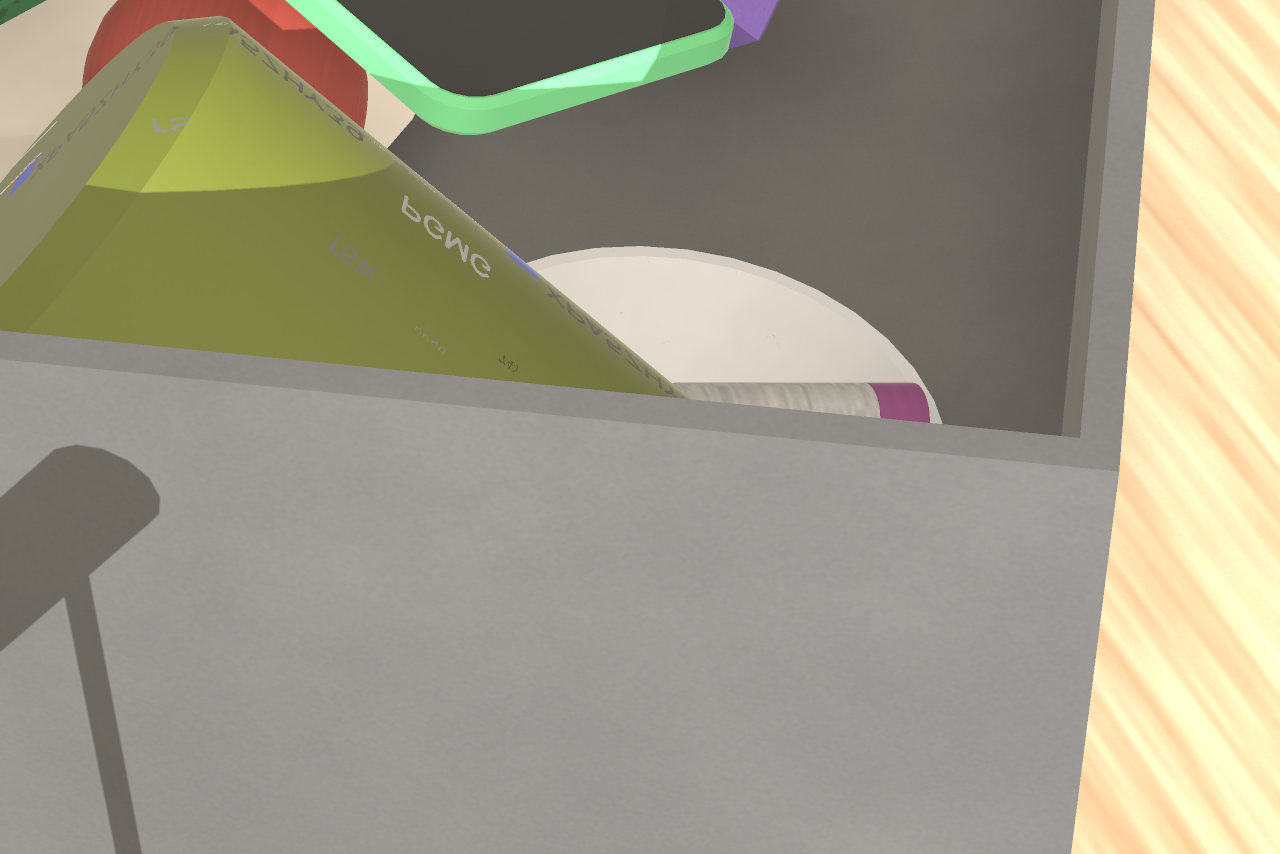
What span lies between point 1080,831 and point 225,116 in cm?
22.1

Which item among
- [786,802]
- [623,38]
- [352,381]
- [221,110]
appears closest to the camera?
[352,381]

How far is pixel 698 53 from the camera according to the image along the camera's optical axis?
63.9cm

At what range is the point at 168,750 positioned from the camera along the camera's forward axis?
44.8cm

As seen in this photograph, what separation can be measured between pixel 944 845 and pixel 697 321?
0.858 ft

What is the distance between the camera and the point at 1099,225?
413 millimetres

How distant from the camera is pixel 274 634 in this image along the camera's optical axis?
0.43 metres

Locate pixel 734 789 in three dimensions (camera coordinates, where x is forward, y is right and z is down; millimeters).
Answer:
(436, 12, 46)

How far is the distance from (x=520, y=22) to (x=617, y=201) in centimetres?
11.7

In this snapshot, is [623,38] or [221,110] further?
[623,38]

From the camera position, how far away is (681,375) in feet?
2.25

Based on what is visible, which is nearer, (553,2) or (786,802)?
(786,802)

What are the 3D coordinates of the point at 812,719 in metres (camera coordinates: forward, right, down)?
(0.424, 0.021, 0.036)

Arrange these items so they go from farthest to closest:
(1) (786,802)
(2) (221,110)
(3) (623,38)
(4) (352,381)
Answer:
(3) (623,38) → (2) (221,110) → (1) (786,802) → (4) (352,381)

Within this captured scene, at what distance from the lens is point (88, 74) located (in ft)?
2.22

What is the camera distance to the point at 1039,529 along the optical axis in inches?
15.48

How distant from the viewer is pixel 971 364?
70.5cm

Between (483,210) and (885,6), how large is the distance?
0.371 ft

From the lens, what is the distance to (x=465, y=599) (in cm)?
41.7

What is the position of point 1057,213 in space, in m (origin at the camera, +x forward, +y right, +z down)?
(0.737, 0.090, -0.046)

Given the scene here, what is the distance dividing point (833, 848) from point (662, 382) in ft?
0.41

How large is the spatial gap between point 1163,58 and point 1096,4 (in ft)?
0.07
